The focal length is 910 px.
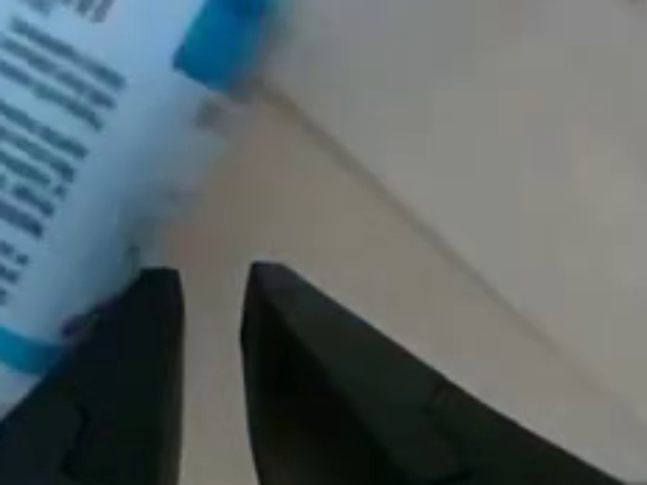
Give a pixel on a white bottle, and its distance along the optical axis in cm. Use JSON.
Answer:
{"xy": [21, 102], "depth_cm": 8.6}

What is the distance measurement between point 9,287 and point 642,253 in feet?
0.315

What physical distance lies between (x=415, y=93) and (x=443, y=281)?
0.093ft

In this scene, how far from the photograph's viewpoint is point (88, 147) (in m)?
0.087

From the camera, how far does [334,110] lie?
138 mm

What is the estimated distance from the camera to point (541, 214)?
0.144 m

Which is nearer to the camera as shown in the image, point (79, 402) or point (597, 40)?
point (79, 402)

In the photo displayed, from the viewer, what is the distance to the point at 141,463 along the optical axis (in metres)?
0.063

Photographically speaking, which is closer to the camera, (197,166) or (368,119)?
(197,166)

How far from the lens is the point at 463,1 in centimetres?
13.7

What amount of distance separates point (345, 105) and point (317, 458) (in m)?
0.070

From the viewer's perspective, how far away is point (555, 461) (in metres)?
0.068

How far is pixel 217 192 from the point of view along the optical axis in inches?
5.42

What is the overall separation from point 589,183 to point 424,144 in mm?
24

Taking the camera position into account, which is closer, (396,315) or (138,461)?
(138,461)

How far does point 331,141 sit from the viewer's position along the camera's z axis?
0.139 m

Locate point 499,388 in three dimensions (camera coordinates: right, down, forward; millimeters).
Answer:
(25, 21, 148)

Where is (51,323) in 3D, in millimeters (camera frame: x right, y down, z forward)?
(-28, 9, 92)
